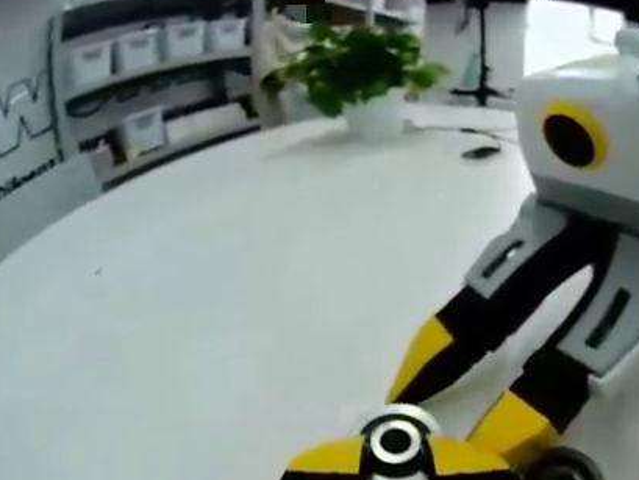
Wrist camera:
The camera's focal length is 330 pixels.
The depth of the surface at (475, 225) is 0.31m.
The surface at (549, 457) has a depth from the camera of 0.09m.
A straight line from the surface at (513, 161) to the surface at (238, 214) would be 0.48m long.
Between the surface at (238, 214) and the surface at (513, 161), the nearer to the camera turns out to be the surface at (238, 214).
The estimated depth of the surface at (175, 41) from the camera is 1.76m.
